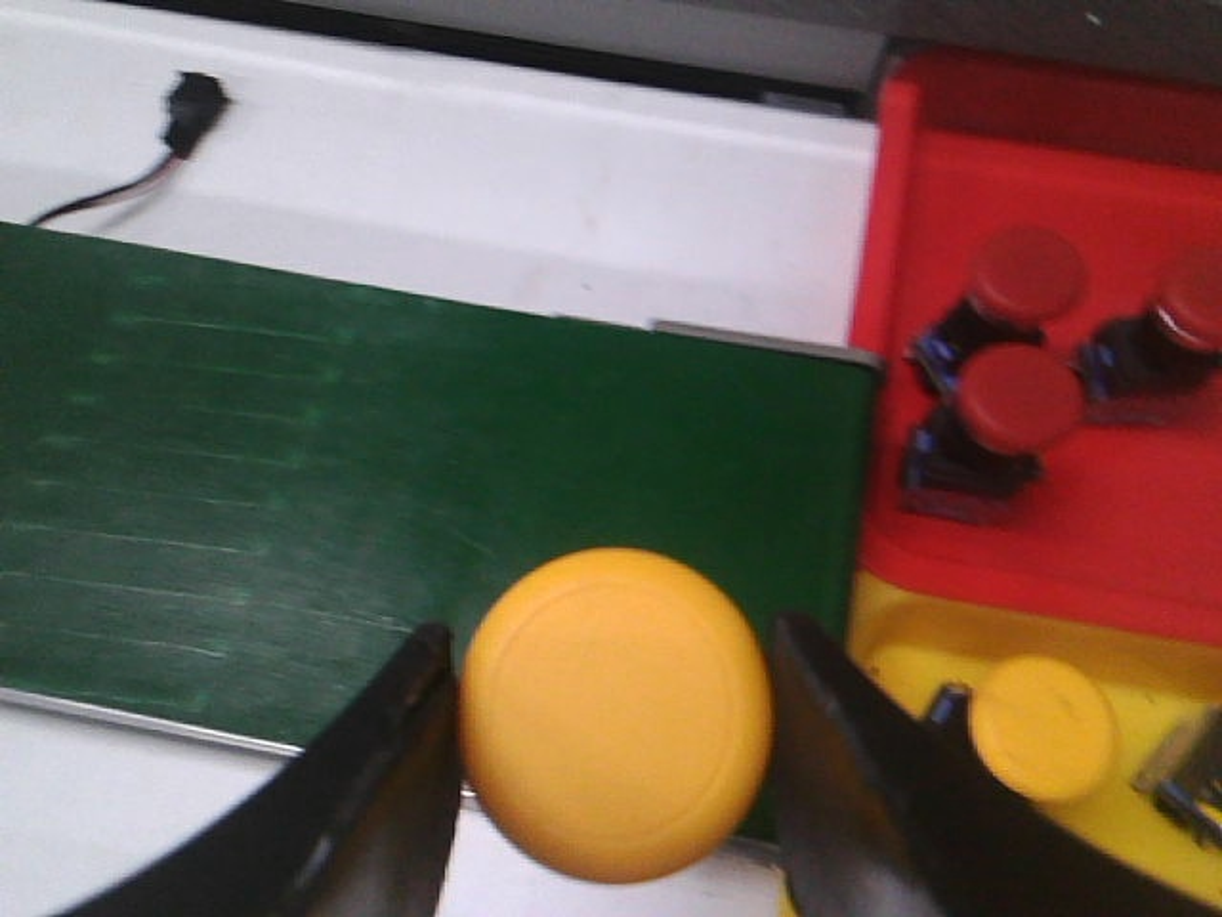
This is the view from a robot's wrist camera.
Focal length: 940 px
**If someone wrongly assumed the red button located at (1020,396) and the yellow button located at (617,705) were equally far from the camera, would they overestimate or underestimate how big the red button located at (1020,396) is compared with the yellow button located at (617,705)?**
underestimate

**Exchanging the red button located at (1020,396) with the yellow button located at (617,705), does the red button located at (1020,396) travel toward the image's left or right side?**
left

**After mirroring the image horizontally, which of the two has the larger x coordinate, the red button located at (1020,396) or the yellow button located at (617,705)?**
the yellow button

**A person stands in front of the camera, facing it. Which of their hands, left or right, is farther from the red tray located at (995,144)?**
right

